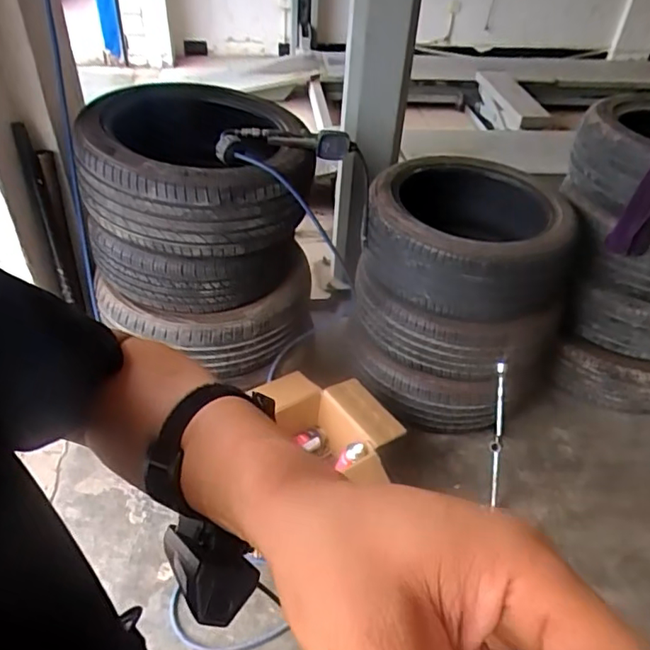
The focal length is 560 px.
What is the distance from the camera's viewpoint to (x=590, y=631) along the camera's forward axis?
14.7cm

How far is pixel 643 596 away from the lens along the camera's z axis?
144.8cm

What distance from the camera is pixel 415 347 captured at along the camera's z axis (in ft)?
5.343

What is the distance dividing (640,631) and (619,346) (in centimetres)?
78.7

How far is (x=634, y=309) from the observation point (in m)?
1.671

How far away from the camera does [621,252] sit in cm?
162.9

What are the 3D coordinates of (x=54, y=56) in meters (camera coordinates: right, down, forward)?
(-0.678, -0.673, 1.397)

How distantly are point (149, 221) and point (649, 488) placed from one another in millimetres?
1510

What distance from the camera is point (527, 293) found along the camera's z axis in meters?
1.480

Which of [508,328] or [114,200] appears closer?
[114,200]

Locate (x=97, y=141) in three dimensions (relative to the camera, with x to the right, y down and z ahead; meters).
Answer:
(-0.538, -0.434, 1.319)

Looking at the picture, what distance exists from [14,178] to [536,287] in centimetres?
140.2

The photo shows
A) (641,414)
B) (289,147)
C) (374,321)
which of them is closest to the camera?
(289,147)

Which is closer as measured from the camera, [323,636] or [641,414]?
[323,636]

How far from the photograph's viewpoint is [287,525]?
18.7 cm

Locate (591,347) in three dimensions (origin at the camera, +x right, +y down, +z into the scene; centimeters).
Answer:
(84.9, 7.1, 177.6)

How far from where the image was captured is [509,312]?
150.0 centimetres

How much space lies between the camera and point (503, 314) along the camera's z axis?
1.509 meters

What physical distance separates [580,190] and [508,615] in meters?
1.792

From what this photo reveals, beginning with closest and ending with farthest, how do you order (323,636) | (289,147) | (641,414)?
(323,636) → (289,147) → (641,414)

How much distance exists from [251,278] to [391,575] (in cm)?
137.2

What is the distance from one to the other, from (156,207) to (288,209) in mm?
316

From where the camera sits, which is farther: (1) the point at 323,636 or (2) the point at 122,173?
(2) the point at 122,173
